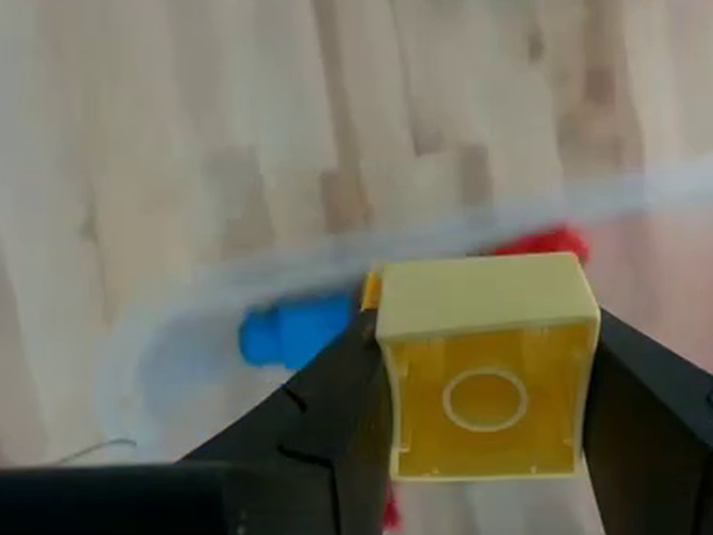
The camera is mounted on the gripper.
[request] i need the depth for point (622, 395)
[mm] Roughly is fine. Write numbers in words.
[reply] Seventy-six millimetres
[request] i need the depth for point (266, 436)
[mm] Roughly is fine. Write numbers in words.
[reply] Sixty-five millimetres
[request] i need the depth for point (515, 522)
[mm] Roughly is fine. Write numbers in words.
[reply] Three hundred eighty millimetres
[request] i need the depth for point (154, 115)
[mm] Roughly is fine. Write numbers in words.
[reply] Three hundred thirty-three millimetres
